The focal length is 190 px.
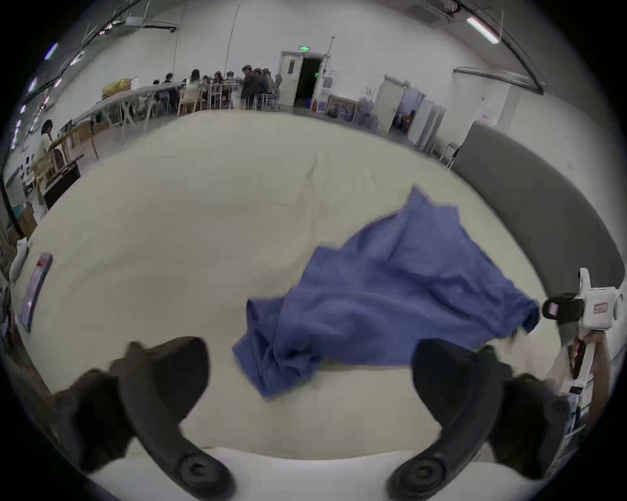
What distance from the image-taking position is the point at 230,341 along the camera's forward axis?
0.464 feet

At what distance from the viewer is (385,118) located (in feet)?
17.561

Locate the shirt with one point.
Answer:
[389, 305]

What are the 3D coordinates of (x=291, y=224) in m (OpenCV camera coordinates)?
(-0.031, -0.037, 0.258)

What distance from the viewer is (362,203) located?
346 millimetres

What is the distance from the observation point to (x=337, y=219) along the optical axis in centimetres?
29.1

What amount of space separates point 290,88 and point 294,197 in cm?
719.5

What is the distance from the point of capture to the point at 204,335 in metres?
0.139

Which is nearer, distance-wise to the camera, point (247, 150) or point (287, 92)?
point (247, 150)

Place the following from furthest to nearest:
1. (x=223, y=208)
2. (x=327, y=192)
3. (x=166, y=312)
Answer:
(x=327, y=192), (x=223, y=208), (x=166, y=312)

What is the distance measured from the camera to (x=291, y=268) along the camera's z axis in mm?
210

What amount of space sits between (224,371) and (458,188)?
1124 mm

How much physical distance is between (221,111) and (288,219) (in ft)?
3.897

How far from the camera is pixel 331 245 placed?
0.248 metres

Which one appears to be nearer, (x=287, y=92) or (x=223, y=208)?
(x=223, y=208)

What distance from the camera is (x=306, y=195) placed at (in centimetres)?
31.8

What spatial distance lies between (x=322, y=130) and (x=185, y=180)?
2.282 ft

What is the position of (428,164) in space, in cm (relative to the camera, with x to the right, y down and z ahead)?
(68.1, -51.3, 88.1)
